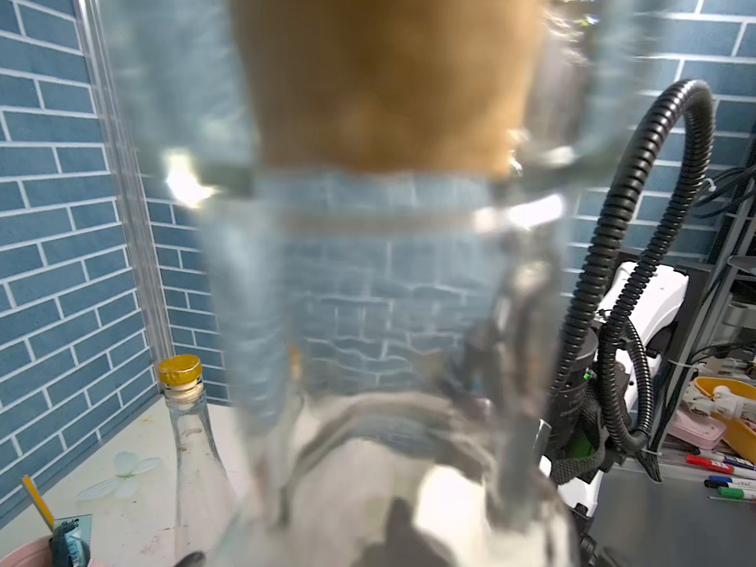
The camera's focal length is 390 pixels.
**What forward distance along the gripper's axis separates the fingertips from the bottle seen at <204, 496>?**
Around 18.1 cm forward.

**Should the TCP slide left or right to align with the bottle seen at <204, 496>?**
Left!

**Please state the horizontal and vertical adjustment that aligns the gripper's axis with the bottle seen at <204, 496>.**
You'd move 17.2 cm left and 18.2 cm down.

